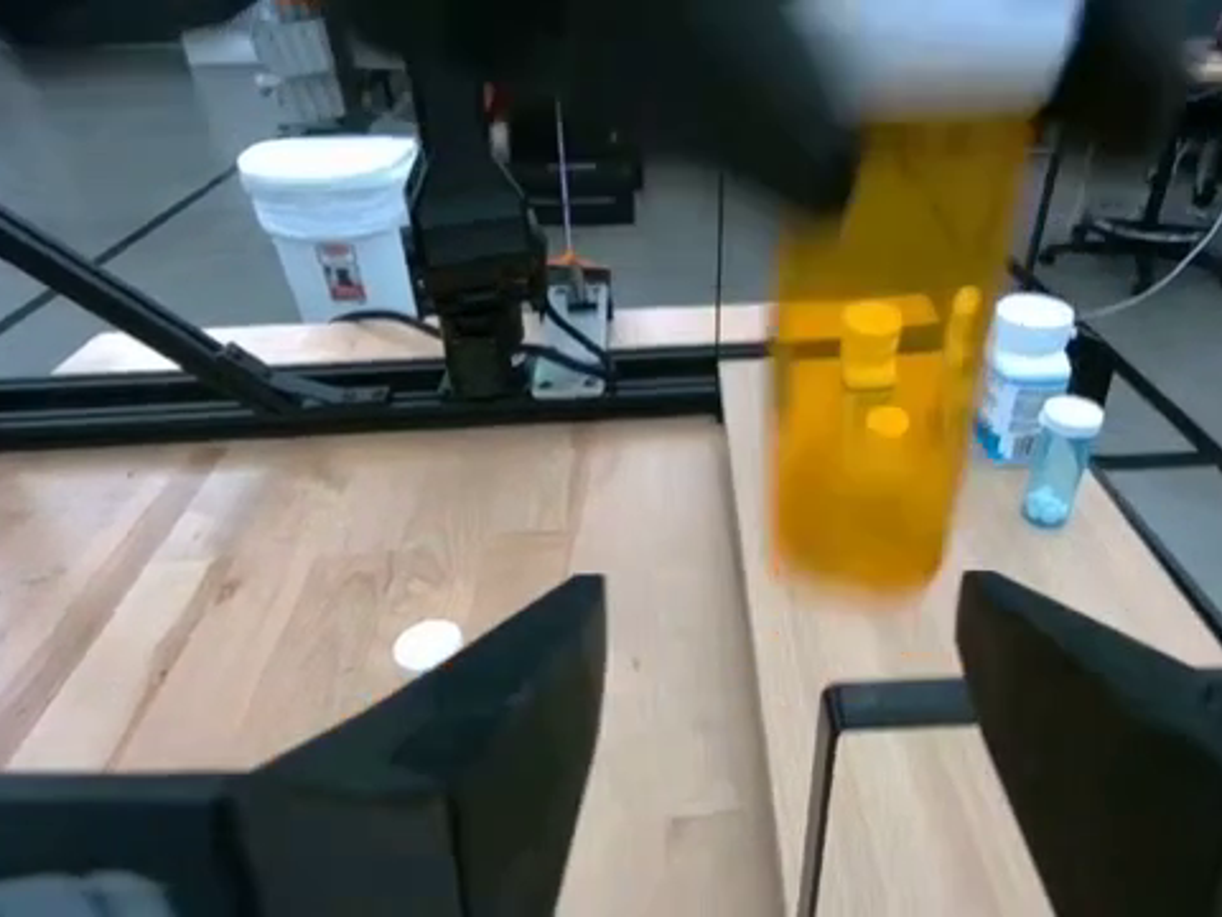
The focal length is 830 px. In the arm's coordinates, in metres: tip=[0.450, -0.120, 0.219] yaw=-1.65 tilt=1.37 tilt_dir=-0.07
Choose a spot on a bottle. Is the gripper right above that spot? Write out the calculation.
Bottle: pixel (887, 357)
Where the gripper would land: (780, 602)
Error right in the image ≈ 0.009 m
Error up in the image ≈ -0.006 m (measured in the arm's xy plane; from this camera angle, the point appears above the landing spot)
Image right, in the arm's axes = (cos(yaw), sin(yaw)) = (cos(-1.65), sin(-1.65)) = (-0.079, -0.997)
Image up, in the arm's axes = (-sin(yaw), cos(yaw)) = (0.997, -0.079)
Move = error right × image right + error up × image up = 0.009 × (-0.079, -0.997) + (-0.006) × (0.997, -0.079) = (-0.007, -0.008) m
New position = tip + move = (0.450, -0.120) + (-0.007, -0.008) = (0.443, -0.128) m
Length of the move = √((-0.007)² + (-0.008)²) = 0.011 m
Lined up (within 0.02 m)? 0.011 < 0.02, so yes
